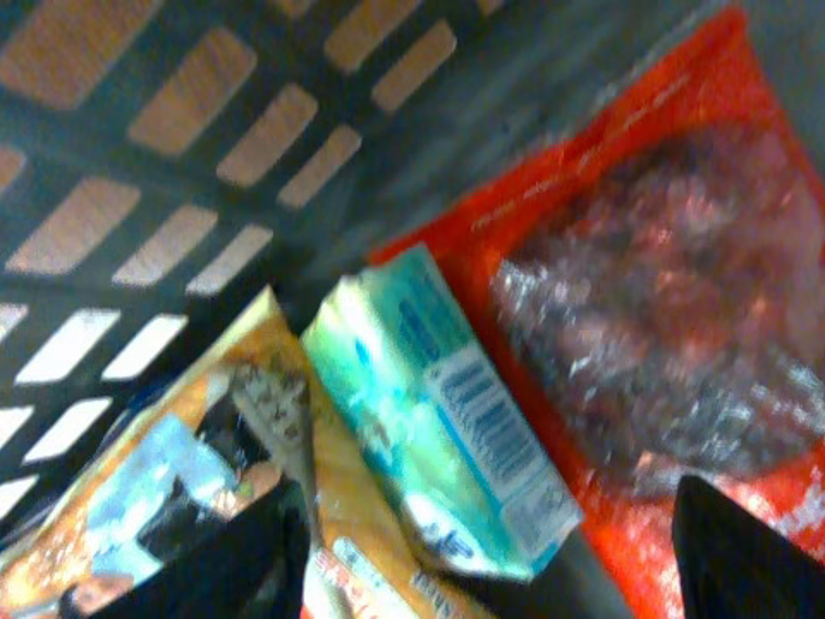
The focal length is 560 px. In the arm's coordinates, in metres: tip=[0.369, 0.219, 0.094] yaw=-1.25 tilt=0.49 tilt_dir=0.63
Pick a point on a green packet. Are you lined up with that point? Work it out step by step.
Green packet: at (449, 444)
Going straight down, the gripper lands at: (531, 425)
Offset right in the picture ≈ -0.016 m
Offset up in the picture ≈ 0.003 m
Picture right, in the arm's axes = (cos(yaw), sin(yaw)) = (cos(-1.25), sin(-1.25)) = (0.315, -0.949)
Picture up, in the arm's axes = (-sin(yaw), cos(yaw)) = (0.949, 0.315)
Move = offset right × picture right + offset up × picture up = -0.016 × (0.315, -0.949) + 0.003 × (0.949, 0.315) = (-0.002, 0.016) m
Target = tip + move = (0.369, 0.219) + (-0.002, 0.016) = (0.367, 0.235) m
Distance to move = √((-0.002)² + 0.016²) = 0.016 m
Lined up (within 0.02 m)? 0.016 < 0.02, so yes
